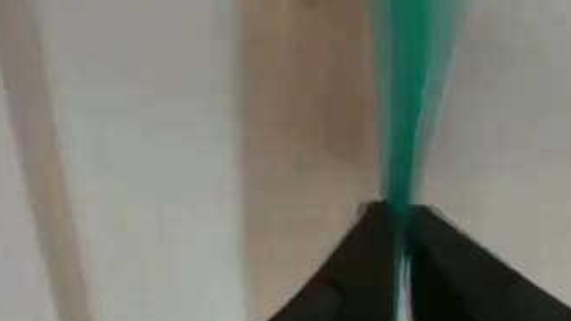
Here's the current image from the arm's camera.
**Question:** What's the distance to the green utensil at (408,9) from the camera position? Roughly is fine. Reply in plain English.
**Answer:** The estimated depth of the green utensil at (408,9) from the camera is 10 centimeters.

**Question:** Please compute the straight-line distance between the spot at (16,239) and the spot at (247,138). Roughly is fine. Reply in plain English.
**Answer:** Straight-line distance, the spot at (16,239) to the spot at (247,138): 5 centimeters.

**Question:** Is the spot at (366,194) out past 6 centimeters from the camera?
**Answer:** yes

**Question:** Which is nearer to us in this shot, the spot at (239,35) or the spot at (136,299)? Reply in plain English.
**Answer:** Between the spot at (136,299) and the spot at (239,35), the nearer to the camera turns out to be the spot at (239,35).

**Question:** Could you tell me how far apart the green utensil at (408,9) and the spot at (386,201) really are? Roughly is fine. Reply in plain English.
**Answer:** A straight line from the green utensil at (408,9) to the spot at (386,201) would be 4 centimeters long.

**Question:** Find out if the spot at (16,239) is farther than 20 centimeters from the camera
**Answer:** no

